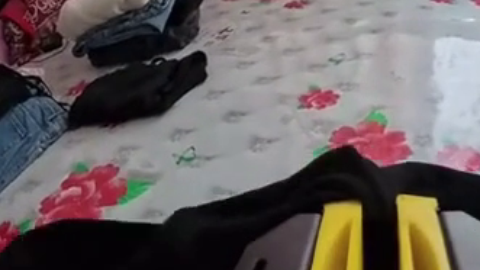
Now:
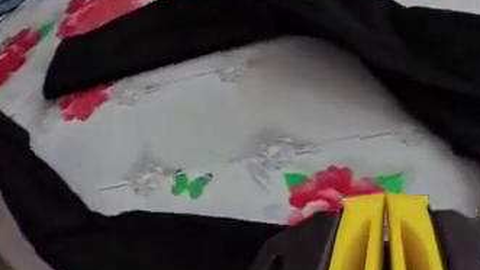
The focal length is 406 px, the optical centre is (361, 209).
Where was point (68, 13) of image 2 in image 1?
[42, 213]
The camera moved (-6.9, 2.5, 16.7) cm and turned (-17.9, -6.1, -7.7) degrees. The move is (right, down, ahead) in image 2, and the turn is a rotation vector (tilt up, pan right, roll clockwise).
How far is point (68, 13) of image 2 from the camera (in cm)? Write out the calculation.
Match in image 1: (42, 213)
Lens distortion: too large to triangulate
Depth ≈ 47.9 cm
